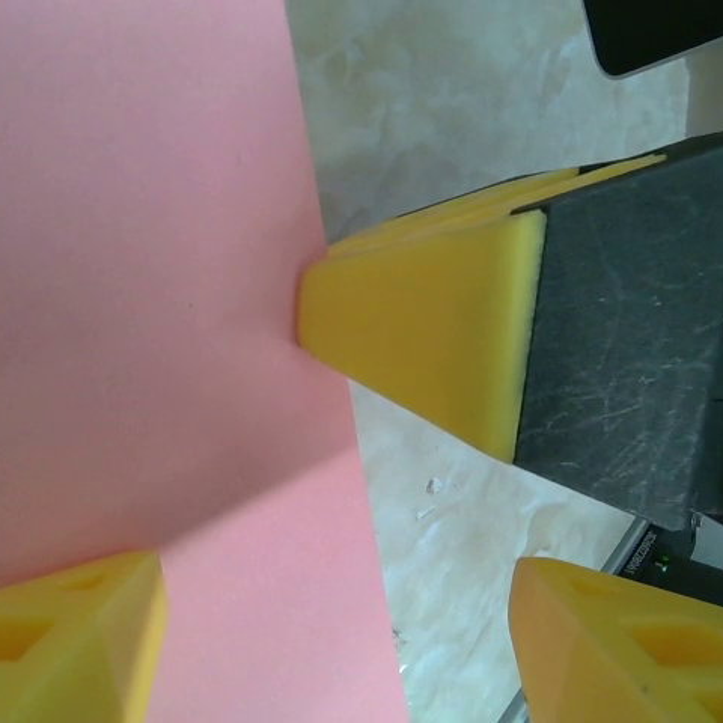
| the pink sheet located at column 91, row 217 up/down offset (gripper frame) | 5.5 cm up. |
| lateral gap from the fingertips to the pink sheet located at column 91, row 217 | 3.4 cm left. |
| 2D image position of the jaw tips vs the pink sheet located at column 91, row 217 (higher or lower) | Lower. |
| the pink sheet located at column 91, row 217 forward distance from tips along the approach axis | 1.1 cm. |
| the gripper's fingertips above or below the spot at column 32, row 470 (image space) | Below. |
